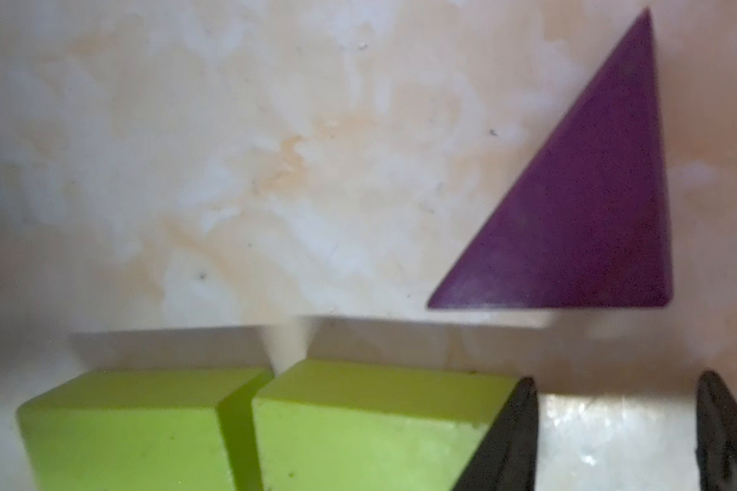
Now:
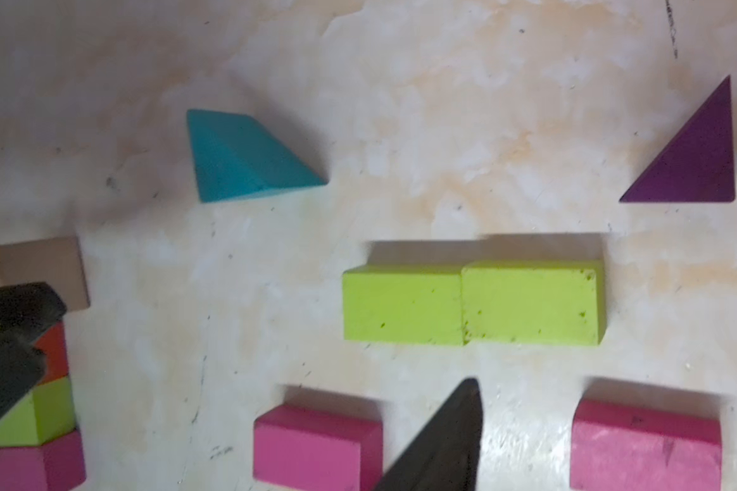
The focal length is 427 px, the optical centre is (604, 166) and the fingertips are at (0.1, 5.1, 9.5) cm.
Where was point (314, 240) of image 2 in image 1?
out of view
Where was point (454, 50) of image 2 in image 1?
out of view
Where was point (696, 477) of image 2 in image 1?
out of view
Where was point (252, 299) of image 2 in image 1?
out of view
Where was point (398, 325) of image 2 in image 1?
out of view
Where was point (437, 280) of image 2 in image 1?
[176, 419]
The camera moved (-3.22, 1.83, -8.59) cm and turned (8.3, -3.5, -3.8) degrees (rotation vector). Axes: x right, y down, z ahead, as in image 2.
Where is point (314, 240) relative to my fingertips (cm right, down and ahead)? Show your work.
Match in image 1: out of view, so can't triangulate
Estimated depth ≈ 21.5 cm
Right of the camera ≈ -14.7 cm
Down from the camera ≈ 3.5 cm
Offset = (right, down, depth) - fingertips = (-14.7, 3.5, 21.5) - (0.1, 5.1, 9.5) = (-14.8, -1.6, 12.0) cm
Between the fingers? no
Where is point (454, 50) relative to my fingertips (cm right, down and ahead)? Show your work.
Match in image 1: out of view, so can't triangulate
Estimated depth ≈ 19.8 cm
Right of the camera ≈ -7.0 cm
Down from the camera ≈ -5.0 cm
Offset = (right, down, depth) - fingertips = (-7.0, -5.0, 19.8) - (0.1, 5.1, 9.5) = (-7.1, -10.1, 10.3) cm
Between the fingers? no
